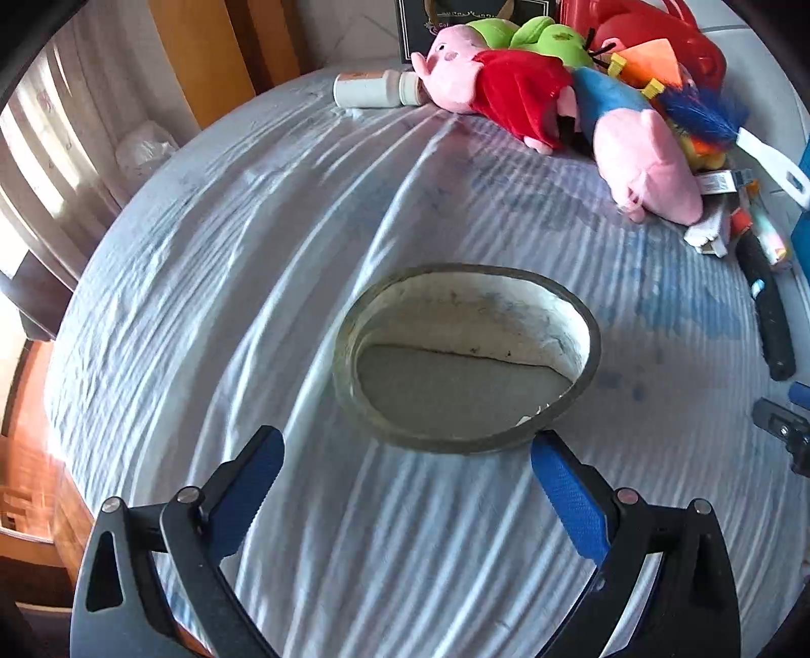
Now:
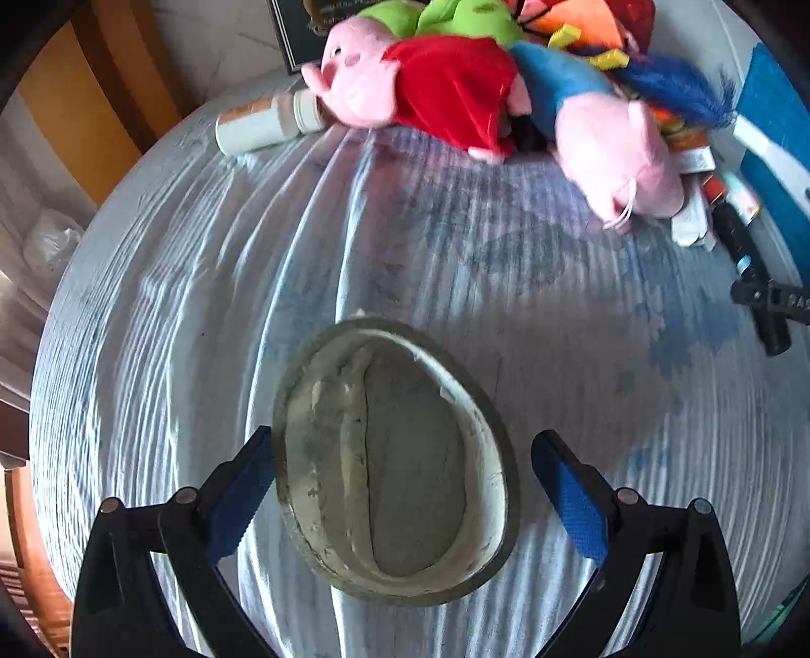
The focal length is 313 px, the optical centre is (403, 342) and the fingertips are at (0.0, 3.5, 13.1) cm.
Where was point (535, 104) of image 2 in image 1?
[583, 113]
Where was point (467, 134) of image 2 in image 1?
[522, 124]
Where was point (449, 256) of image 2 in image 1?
[484, 195]
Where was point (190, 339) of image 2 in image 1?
[275, 205]
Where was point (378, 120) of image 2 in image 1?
[460, 103]
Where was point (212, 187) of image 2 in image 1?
[321, 124]
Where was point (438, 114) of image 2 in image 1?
[503, 106]
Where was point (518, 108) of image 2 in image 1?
[565, 110]
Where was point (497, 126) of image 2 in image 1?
[545, 121]
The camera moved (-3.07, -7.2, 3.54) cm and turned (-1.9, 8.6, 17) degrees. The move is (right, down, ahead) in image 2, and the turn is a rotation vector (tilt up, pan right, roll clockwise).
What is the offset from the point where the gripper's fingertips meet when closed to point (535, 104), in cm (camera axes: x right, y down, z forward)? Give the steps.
In image 1: (583, 113)
Lens distortion: significant, but it mostly cancels in the depth
With the camera's turn undone = (583, 113) rotated by (1.9, -8.6, -17) degrees = (458, 75)
Parallax in x = 458 − 535 = -77 px
Pixels from centre = 458 − 403 = 55 px
Depth = (focal length × move right − pixels from centre × move ahead) ÷ parallax = (313 × (-3.07) − 55 × 3.54) ÷ (-77) = (-960.91 − 194.7) ÷ (-77) = -1155.61 ÷ (-77) = 15.0 cm
Right of the camera ≈ 8.8 cm
Down from the camera ≈ -16.0 cm
Offset = (right, down, depth) − fingertips = (8.8, -16.0, 15.0) − (0.0, 3.5, 13.1) = (8.8, -19.5, 1.9) cm
Between the fingers? no
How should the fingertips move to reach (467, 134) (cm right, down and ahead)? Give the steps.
In image 1: (522, 124)
Lens distortion: significant, but it mostly cancels in the depth
With the camera's turn undone = (522, 124) rotated by (1.9, -8.6, -17) degrees = (405, 96)
Parallax in x = 405 − 467 = -62 px
Pixels from centre = 405 − 403 = 2 px
Depth = (focal length × move right − pixels from centre × move ahead) ÷ parallax = (313 × (-3.07) − 2 × 3.54) ÷ (-62) = (-960.91 − 7.08) ÷ (-62) = -967.99 ÷ (-62) = 15.6 cm
Right of the camera ≈ 3.8 cm
Down from the camera ≈ -12.6 cm
Offset = (right, down, depth) − fingertips = (3.8, -12.6, 15.6) − (0.0, 3.5, 13.1) = (3.8, -16.1, 2.5) cm
Between the fingers? no
